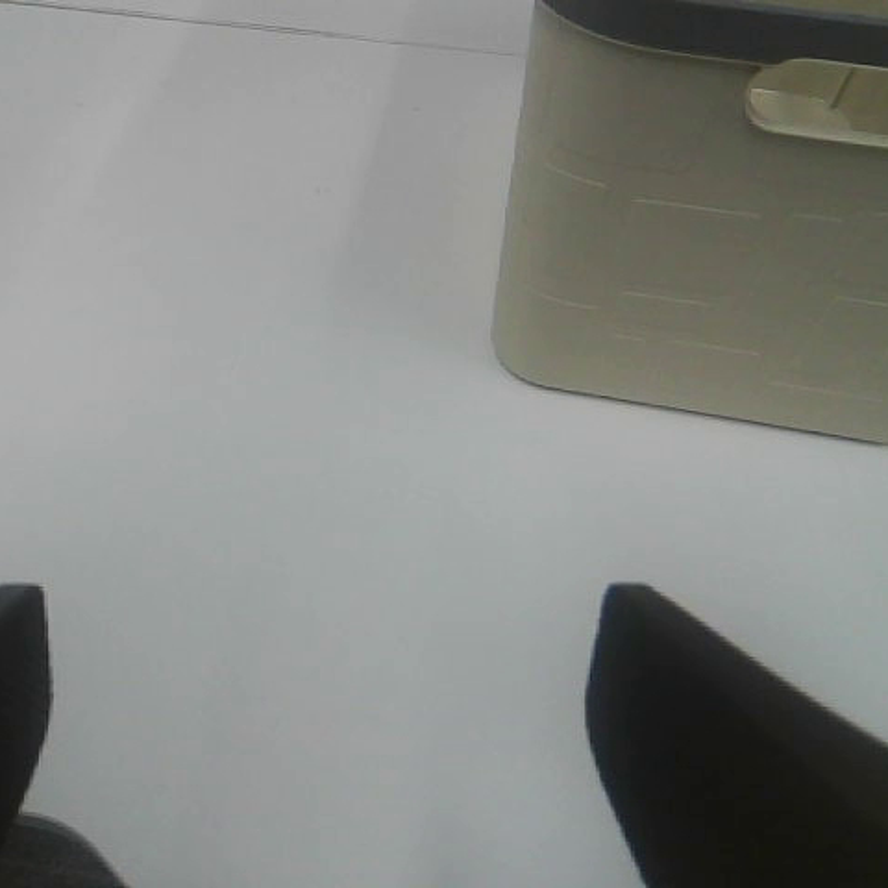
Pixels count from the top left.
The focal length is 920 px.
What's the forward offset of the beige bin @ (709, 258) from the fingertips along the tool axis? Roughly is fine. Write numbers in words.
=> Twenty-seven centimetres
How should I move, left or right, to get my gripper in line with the beige bin @ (709, 258)?
=> Right
